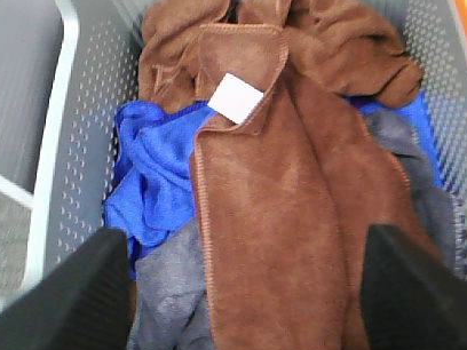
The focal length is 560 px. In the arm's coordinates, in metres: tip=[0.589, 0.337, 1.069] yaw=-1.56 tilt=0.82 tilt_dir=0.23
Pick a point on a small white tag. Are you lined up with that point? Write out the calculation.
Small white tag: pixel (236, 95)
Going straight down, the gripper lands at: (320, 336)
Gap right in the picture ≈ -0.047 m
Gap up in the picture ≈ 0.151 m
Picture right, in the arm's axes = (cos(yaw), sin(yaw)) = (cos(-1.56), sin(-1.56)) = (0.011, -1.000)
Picture up, in the arm's axes = (-sin(yaw), cos(yaw)) = (1.000, 0.011)
Move = gap right × picture right + gap up × picture up = -0.047 × (0.011, -1.000) + 0.151 × (1.000, 0.011) = (0.150, 0.049) m
Goal = tip + move = (0.589, 0.337) + (0.150, 0.049) = (0.739, 0.386) m
Distance to move = √(0.150² + 0.049²) = 0.158 m
Lined up (within 0.02 m)? 0.158 ≥ 0.02, so no
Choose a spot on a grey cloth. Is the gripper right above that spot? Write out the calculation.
Grey cloth: pixel (171, 315)
Going straight down, the gripper lands at: (320, 336)
Gap right in the picture ≈ -0.100 m
Gap up in the picture ≈ 0.016 m
Picture right, in the arm's axes = (cos(yaw), sin(yaw)) = (cos(-1.56), sin(-1.56)) = (0.011, -1.000)
Picture up, in the arm's axes = (-sin(yaw), cos(yaw)) = (1.000, 0.011)
Move = gap right × picture right + gap up × picture up = -0.100 × (0.011, -1.000) + 0.016 × (1.000, 0.011) = (0.015, 0.100) m
Goal = tip + move = (0.589, 0.337) + (0.015, 0.100) = (0.604, 0.437) m
Distance to move = √(0.015² + 0.100²) = 0.101 m
Lined up (within 0.02 m)? 0.101 ≥ 0.02, so no
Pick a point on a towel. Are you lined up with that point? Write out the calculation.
Towel: pixel (279, 237)
Going straight down, the gripper lands at: (320, 336)
Gap right in the picture ≈ -0.024 m
Gap up in the picture ≈ 0.061 m
Picture right, in the arm's axes = (cos(yaw), sin(yaw)) = (cos(-1.56), sin(-1.56)) = (0.011, -1.000)
Picture up, in the arm's axes = (-sin(yaw), cos(yaw)) = (1.000, 0.011)
Move = gap right × picture right + gap up × picture up = -0.024 × (0.011, -1.000) + 0.061 × (1.000, 0.011) = (0.061, 0.025) m
Goal = tip + move = (0.589, 0.337) + (0.061, 0.025) = (0.650, 0.362) m
Distance to move = √(0.061² + 0.025²) = 0.066 m
Lined up (within 0.02 m)? 0.066 ≥ 0.02, so no
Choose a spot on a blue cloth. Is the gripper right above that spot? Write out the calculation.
Blue cloth: pixel (153, 174)
Going straight down, the gripper lands at: (320, 336)
Gap right in the picture ≈ -0.120 m
Gap up in the picture ≈ 0.115 m
Picture right, in the arm's axes = (cos(yaw), sin(yaw)) = (cos(-1.56), sin(-1.56)) = (0.011, -1.000)
Picture up, in the arm's axes = (-sin(yaw), cos(yaw)) = (1.000, 0.011)
Move = gap right × picture right + gap up × picture up = -0.120 × (0.011, -1.000) + 0.115 × (1.000, 0.011) = (0.114, 0.121) m
Goal = tip + move = (0.589, 0.337) + (0.114, 0.121) = (0.703, 0.458) m
Distance to move = √(0.114² + 0.121²) = 0.166 m
Lined up (within 0.02 m)? 0.166 ≥ 0.02, so no
